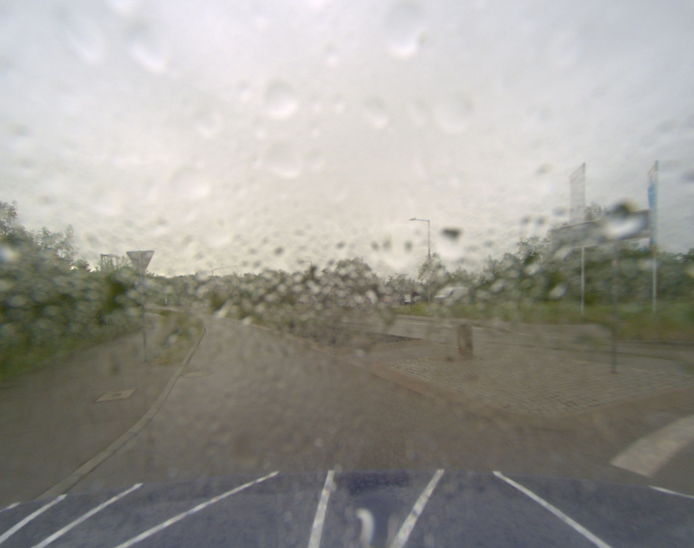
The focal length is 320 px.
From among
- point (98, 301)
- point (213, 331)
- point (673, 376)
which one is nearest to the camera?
point (673, 376)

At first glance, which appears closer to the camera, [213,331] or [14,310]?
[14,310]

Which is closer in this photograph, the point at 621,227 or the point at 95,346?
the point at 621,227

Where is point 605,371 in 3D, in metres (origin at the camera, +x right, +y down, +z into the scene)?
(4.93, 1.89, 6.22)

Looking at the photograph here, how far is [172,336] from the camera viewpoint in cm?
1700

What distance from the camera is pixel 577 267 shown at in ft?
110

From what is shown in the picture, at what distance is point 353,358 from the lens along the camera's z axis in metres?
9.70

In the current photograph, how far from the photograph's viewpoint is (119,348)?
42.3 ft

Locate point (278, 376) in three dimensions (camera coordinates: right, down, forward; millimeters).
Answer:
(-1682, 2519, 7556)

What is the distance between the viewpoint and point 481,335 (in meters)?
14.1

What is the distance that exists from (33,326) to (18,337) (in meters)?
0.58

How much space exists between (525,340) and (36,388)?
48.3 ft

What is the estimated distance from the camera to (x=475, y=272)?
5158cm

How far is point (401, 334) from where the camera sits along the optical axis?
15.8 m

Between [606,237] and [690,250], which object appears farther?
[690,250]

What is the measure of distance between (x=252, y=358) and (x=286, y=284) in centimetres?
6750

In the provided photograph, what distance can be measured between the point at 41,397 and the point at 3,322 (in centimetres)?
857

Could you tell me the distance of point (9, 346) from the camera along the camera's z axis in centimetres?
1041

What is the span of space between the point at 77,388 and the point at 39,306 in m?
9.08

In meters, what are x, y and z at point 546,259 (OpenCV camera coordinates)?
(24.86, -1.59, 41.93)

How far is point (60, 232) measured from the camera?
1730 cm

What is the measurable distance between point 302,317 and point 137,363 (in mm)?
12853

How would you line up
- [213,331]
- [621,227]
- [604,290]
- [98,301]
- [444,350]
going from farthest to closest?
[604,290], [213,331], [98,301], [444,350], [621,227]
